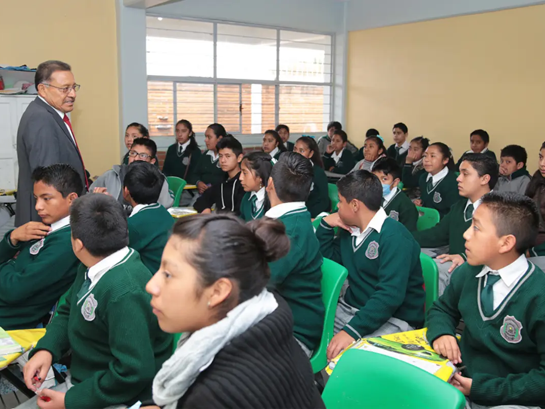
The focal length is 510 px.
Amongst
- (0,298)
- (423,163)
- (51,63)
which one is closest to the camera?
(0,298)

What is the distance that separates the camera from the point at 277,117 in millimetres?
8063

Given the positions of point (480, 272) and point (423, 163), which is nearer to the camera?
point (480, 272)

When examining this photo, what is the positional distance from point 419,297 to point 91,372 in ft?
4.51

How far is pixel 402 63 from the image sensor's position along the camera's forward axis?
7.50 m

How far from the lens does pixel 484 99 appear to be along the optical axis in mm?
6504

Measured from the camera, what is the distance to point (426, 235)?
3259 millimetres

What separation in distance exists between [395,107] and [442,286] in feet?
17.9

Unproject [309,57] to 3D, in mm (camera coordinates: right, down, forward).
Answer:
(600, -2399, 8238)

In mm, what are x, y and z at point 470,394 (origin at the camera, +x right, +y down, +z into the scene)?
(592, 569, 1502)

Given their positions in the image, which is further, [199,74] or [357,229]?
[199,74]

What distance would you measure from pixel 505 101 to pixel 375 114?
2.19 m

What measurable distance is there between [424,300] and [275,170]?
0.91 m

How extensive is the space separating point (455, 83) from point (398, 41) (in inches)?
47.4

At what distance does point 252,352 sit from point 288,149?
606 cm

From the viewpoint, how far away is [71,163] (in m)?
2.91

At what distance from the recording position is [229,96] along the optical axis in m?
7.48

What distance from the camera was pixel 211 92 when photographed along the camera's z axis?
287 inches

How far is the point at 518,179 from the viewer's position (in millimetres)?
4698

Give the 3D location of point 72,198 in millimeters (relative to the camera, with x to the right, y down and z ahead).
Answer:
(-878, -28, 2247)

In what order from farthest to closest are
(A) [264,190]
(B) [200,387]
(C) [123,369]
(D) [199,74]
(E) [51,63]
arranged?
1. (D) [199,74]
2. (A) [264,190]
3. (E) [51,63]
4. (C) [123,369]
5. (B) [200,387]

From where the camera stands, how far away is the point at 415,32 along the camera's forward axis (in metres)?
7.24

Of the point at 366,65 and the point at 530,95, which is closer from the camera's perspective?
the point at 530,95
